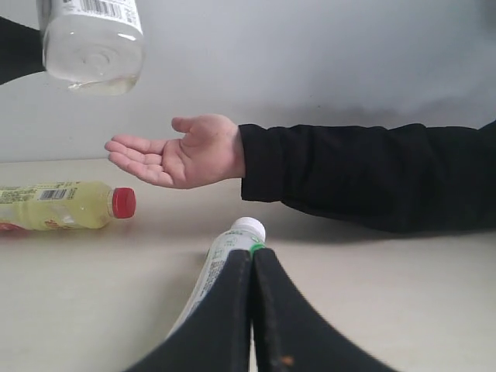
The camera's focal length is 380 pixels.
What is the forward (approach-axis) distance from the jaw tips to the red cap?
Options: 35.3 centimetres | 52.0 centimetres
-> 35.3 centimetres
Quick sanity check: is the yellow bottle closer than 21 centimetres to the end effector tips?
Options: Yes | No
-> No
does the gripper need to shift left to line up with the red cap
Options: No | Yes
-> Yes
